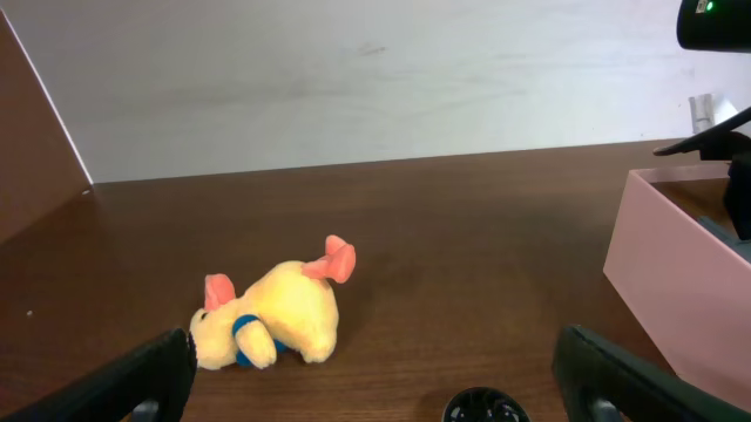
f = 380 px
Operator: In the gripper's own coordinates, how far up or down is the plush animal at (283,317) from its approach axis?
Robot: The up/down offset of the plush animal at (283,317) from the tool axis, in the tool frame, is 12.2 centimetres down.
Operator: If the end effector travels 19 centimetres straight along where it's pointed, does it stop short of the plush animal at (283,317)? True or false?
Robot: False
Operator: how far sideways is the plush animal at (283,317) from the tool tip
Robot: Taken left-right from the claw, the plush animal at (283,317) is located 6.9 centimetres left.
